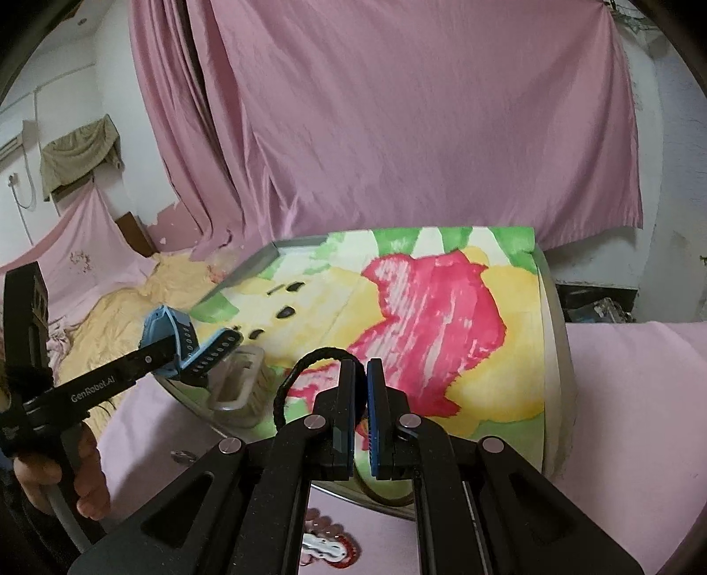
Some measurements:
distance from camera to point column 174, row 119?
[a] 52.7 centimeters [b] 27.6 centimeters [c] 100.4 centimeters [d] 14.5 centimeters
c
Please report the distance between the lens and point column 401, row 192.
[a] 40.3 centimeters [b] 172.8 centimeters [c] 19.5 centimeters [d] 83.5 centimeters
d
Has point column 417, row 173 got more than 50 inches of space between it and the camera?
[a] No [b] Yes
a
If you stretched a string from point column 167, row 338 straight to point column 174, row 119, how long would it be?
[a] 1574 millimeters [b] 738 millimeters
a
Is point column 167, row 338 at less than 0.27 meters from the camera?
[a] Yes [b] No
a
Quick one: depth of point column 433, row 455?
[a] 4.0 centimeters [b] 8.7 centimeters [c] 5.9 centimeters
c
